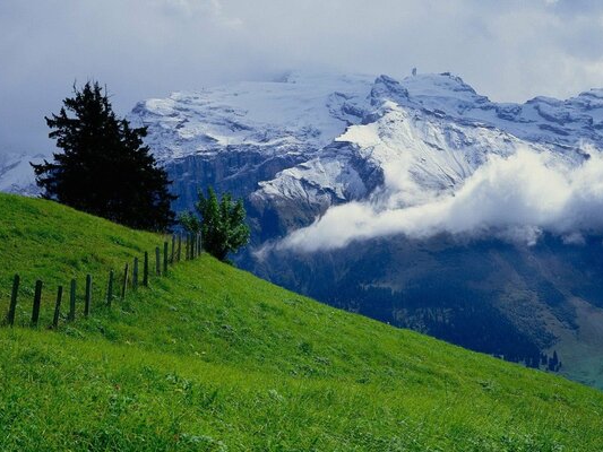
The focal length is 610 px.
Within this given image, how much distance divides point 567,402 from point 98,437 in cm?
3975

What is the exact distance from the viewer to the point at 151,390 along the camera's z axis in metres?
16.5

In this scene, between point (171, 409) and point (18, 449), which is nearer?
point (18, 449)

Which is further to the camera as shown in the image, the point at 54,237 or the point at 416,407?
the point at 54,237

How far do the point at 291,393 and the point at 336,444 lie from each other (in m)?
5.01

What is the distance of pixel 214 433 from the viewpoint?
46.6ft

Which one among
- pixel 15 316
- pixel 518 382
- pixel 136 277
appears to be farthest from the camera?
pixel 518 382

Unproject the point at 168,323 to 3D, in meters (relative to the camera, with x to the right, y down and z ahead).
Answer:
(-7.44, 5.46, 34.13)

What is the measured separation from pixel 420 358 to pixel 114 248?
2393 centimetres

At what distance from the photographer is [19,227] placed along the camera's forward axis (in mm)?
42338

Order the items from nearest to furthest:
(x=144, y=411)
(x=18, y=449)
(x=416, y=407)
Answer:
(x=18, y=449), (x=144, y=411), (x=416, y=407)

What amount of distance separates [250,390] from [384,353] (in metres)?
23.7

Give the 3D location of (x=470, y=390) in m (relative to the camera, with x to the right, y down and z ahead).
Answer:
(10.56, 10.32, 38.53)

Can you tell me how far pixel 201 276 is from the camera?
152 ft

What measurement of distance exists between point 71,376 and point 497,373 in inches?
1556

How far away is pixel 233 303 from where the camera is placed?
138 feet

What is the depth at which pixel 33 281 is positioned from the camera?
34.3 meters

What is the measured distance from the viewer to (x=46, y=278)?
117 ft

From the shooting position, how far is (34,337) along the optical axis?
72.2ft

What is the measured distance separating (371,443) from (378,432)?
1.02 m

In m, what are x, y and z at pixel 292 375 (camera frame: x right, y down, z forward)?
(-0.46, 7.55, 30.87)

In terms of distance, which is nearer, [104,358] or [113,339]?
[104,358]

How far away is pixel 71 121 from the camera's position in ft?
234
